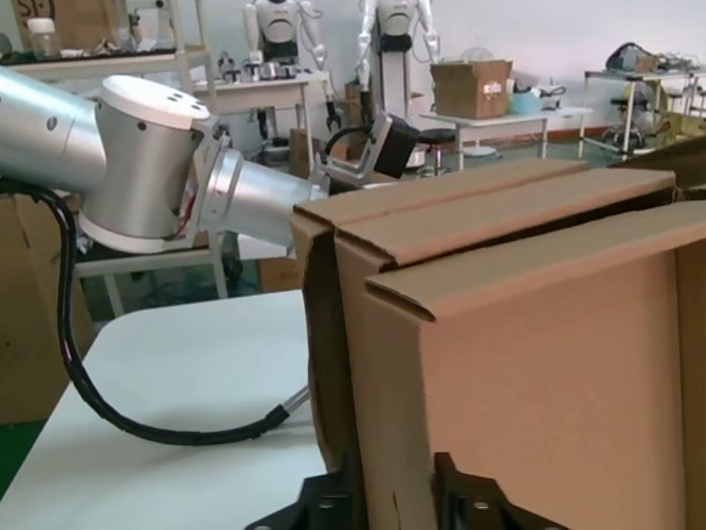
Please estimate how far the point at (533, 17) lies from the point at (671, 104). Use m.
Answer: about 1.34 m
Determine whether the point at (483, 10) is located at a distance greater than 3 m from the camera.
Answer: yes
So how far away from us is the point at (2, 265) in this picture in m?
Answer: about 1.43 m
